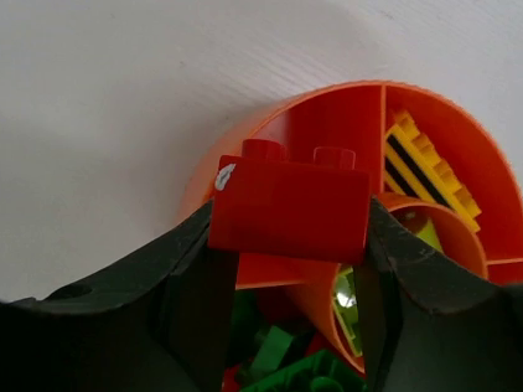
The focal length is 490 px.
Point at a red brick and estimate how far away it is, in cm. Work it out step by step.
Location: (290, 201)
Edges: (216, 192), (368, 209)
Apparent span = √((368 − 216)² + (209 − 192)²) = 153 px
True span ≈ 3.3 cm
Depth = focal length × true span ÷ apparent span = 490 × 3.3 ÷ 153 = 10.6 cm
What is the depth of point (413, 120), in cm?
20.8
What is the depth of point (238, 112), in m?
0.260
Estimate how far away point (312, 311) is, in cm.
17.0
